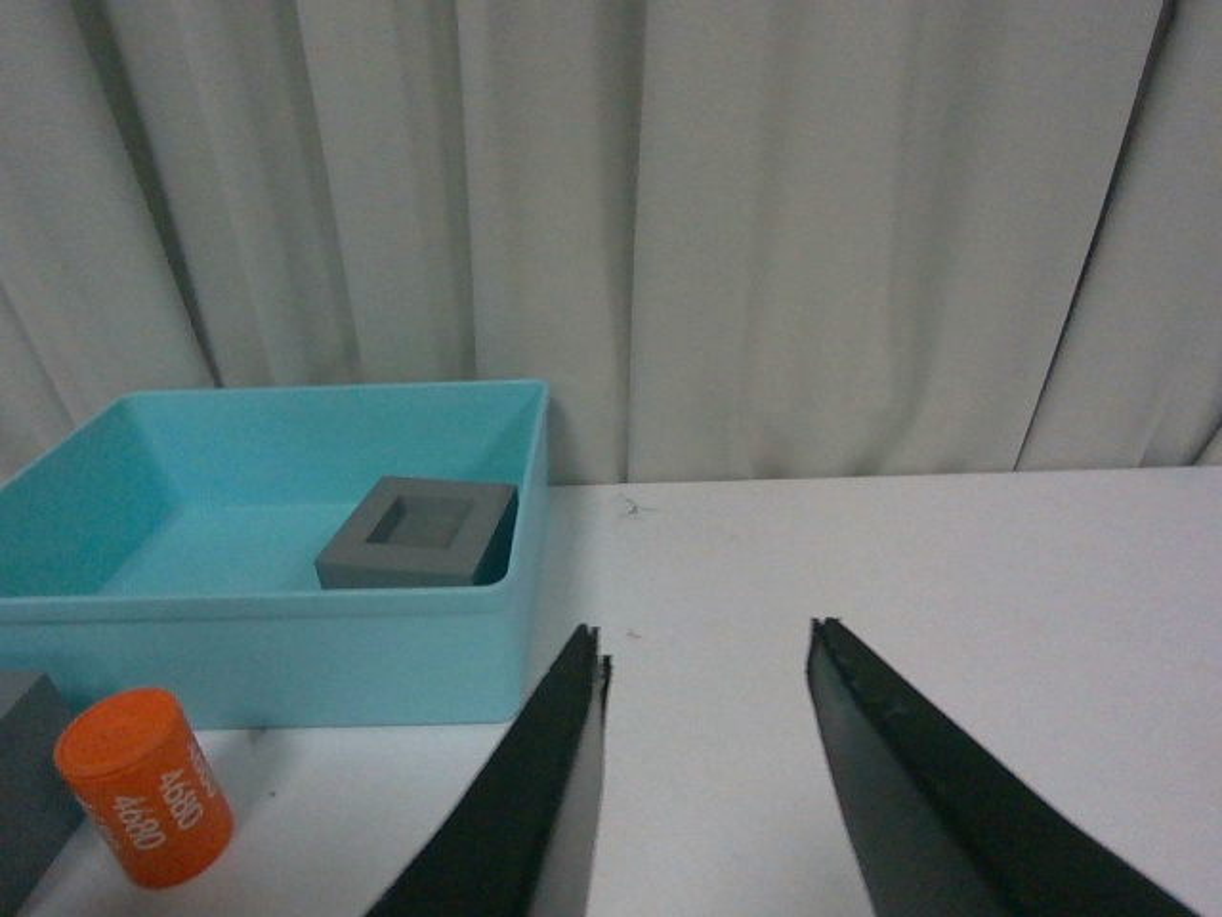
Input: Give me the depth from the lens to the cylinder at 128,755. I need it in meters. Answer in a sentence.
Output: That's 0.308 m.
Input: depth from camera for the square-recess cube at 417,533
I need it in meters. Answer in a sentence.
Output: It's 0.453 m away.
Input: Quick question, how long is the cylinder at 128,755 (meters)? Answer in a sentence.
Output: My estimate is 0.091 m.
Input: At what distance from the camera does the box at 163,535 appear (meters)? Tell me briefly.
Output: 0.578 m.
